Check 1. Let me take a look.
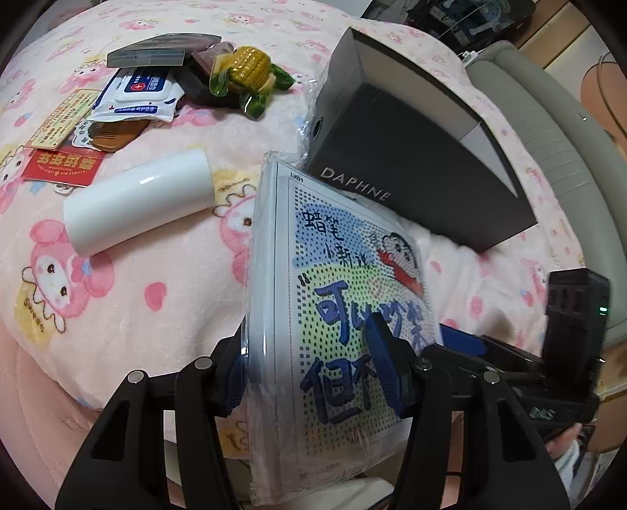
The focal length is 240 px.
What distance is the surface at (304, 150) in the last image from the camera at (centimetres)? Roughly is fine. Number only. 22
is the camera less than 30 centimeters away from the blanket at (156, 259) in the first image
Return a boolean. true
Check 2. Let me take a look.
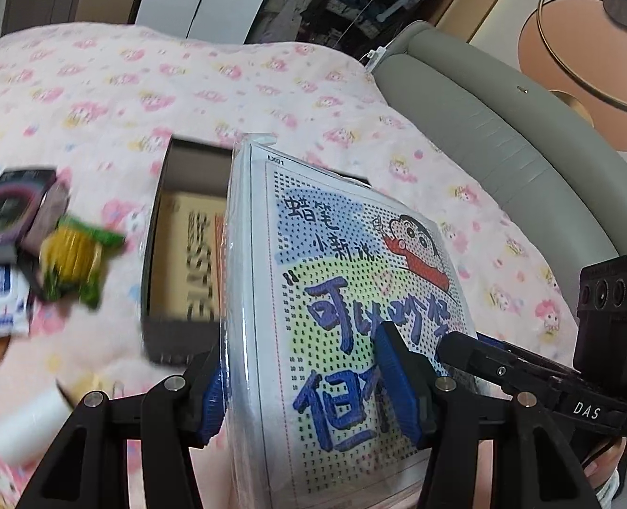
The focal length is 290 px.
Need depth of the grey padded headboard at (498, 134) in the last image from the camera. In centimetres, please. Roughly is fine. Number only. 76
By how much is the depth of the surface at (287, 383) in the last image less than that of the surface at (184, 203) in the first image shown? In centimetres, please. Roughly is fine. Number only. 4
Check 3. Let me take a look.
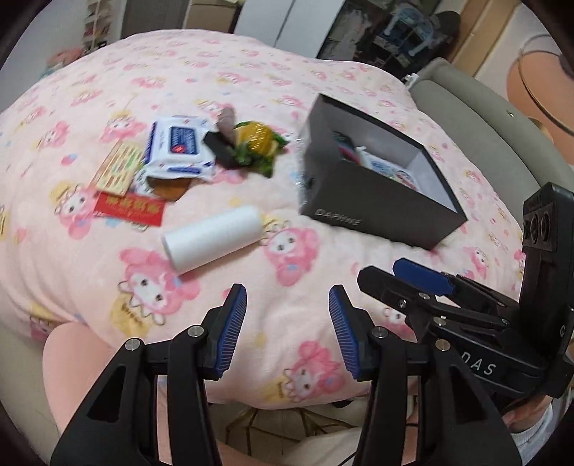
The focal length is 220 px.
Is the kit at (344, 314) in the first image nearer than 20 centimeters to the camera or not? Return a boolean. true
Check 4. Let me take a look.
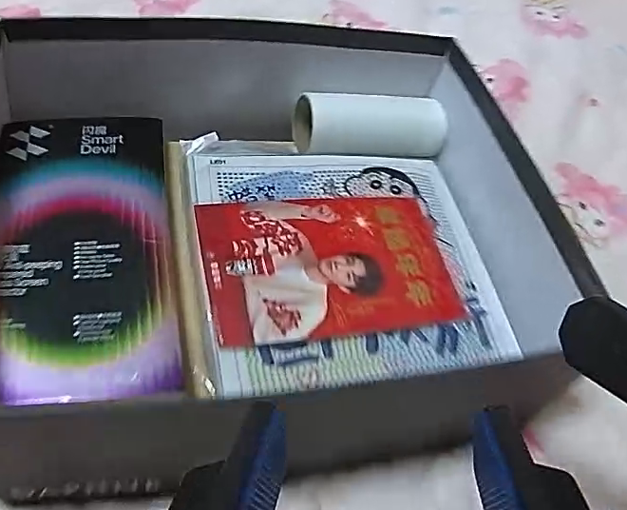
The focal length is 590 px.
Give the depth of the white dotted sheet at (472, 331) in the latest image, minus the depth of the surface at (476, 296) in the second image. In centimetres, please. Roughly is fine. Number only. -13
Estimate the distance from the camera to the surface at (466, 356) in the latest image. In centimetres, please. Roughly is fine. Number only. 31
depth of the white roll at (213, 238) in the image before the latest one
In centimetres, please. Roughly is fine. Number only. 20
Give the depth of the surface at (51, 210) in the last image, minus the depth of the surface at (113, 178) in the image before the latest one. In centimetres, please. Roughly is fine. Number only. 8
